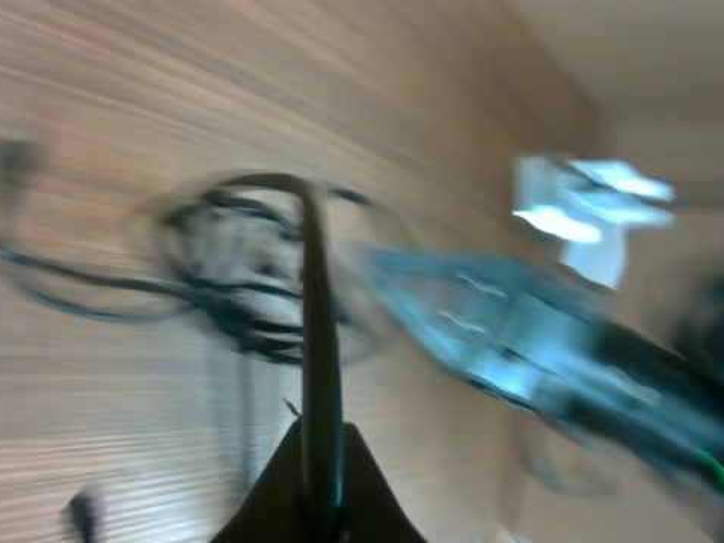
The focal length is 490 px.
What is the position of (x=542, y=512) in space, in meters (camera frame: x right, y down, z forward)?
(0.328, 0.441, 0.913)

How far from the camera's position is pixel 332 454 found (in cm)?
7.3

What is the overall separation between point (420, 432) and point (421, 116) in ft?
1.290

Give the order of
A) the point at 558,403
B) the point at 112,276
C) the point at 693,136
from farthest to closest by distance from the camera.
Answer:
the point at 693,136, the point at 112,276, the point at 558,403

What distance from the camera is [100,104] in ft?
1.005

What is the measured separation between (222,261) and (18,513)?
22.5 centimetres

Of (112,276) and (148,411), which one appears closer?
(112,276)

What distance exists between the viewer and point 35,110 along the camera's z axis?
0.281 meters

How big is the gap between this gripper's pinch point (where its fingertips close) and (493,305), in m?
0.172

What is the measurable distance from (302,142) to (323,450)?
0.384 meters

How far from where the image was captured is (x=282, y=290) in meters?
0.442

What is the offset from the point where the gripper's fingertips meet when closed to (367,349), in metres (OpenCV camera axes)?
(0.012, 0.051, 0.445)

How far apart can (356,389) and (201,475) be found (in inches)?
7.43

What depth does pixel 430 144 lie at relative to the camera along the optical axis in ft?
1.808

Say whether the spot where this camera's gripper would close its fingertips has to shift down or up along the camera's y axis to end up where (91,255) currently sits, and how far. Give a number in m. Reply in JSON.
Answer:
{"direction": "up", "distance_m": 0.045}

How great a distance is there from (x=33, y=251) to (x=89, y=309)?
53 mm

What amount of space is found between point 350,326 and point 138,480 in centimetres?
24.2

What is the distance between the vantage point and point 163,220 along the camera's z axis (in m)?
0.351

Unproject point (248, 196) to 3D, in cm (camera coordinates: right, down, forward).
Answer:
(-9.4, -6.2, 39.8)

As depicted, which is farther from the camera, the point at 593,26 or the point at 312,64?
the point at 593,26

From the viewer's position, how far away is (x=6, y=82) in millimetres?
269

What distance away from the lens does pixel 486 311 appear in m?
0.249

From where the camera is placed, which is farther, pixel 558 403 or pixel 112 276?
pixel 112 276

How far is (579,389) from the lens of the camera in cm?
23.3

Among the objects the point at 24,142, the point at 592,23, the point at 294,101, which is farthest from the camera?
the point at 592,23

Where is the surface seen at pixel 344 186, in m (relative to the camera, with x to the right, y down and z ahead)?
(-0.018, -0.082, 0.472)

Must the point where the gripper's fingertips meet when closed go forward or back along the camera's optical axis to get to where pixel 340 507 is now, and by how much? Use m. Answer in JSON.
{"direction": "back", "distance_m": 0.031}
